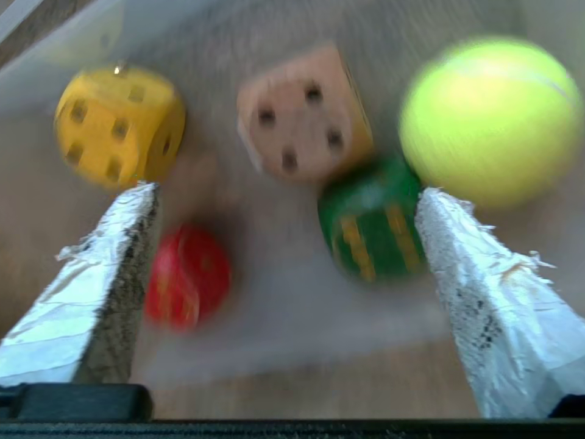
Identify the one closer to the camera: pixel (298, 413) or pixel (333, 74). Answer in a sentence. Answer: I'd say pixel (333, 74).
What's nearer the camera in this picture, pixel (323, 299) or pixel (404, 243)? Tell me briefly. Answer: Pixel (404, 243), I think.
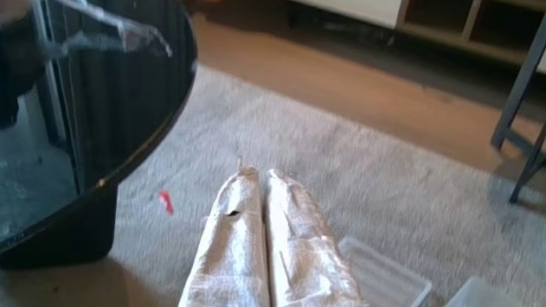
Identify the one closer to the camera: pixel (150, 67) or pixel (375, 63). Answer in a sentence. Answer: I'd say pixel (150, 67).
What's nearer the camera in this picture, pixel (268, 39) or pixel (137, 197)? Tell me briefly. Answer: Pixel (137, 197), I think.
